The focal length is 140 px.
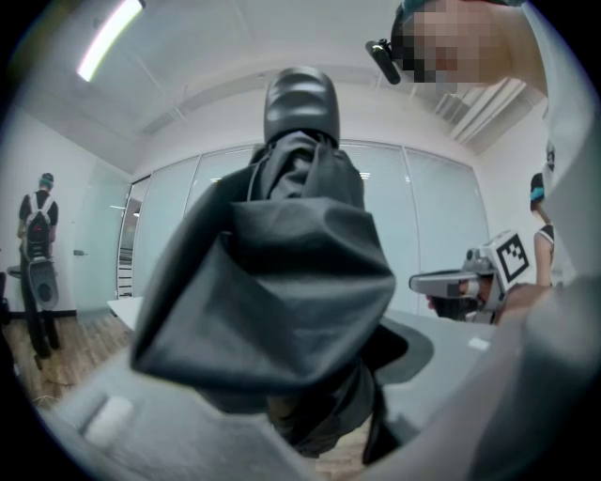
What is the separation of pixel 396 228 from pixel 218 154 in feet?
7.574

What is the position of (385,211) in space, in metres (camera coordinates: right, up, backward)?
(0.803, 0.271, -1.260)

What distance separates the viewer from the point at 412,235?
1186 mm

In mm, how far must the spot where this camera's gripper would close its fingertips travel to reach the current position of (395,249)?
1388

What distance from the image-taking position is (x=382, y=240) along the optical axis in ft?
4.027

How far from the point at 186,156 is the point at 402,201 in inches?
115.69

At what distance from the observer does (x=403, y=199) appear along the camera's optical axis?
1.247 m

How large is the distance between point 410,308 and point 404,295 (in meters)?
0.154

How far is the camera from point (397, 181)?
1276mm

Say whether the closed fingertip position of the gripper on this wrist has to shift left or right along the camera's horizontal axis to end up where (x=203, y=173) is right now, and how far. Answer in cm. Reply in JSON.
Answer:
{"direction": "left", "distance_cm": 132.5}

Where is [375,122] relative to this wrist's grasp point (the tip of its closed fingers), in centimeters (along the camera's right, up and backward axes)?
(88.5, 151.0, -124.1)

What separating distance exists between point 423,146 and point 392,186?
854mm

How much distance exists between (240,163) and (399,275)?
2.081 metres

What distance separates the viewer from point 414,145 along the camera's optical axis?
4.180 feet

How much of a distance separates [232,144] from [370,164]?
1.729 metres

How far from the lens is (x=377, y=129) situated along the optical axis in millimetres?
1335

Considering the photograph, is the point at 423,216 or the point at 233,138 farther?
the point at 233,138

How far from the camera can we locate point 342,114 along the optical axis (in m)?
1.402

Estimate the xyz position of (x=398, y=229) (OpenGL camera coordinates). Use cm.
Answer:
(92.0, 9.5, -121.7)

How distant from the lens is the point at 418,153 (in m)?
1.282

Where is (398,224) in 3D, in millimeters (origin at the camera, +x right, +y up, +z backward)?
(926, 142, -1223)

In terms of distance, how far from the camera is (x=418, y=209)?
3.945 ft
